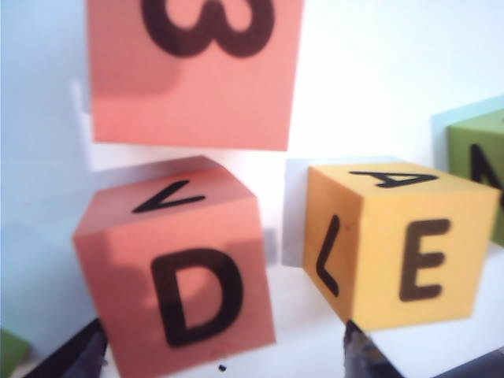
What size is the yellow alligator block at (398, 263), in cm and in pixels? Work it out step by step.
True size ~ 6.8 cm
Endpoints: (395, 326), (405, 163)
Size in pixels = sqrt((405 - 395)**2 + (326 - 163)**2) = 163 px
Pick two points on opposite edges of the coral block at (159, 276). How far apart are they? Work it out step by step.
True size ~ 4.9 cm
Endpoints: (91, 292), (263, 252)
Size in pixels = sqrt((263 - 91)**2 + (292 - 252)**2) = 177 px
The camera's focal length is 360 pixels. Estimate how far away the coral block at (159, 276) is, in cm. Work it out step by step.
Distance from the camera = focal length * true size / size in pixels = 360 * 4.9 / 177 = 10.0 cm
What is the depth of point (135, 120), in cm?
8.9
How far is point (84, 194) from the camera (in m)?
0.14
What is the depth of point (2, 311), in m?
0.15
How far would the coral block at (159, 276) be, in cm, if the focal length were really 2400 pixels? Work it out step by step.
Distance from the camera = focal length * true size / size in pixels = 2400 * 4.9 / 177 = 66.4 cm
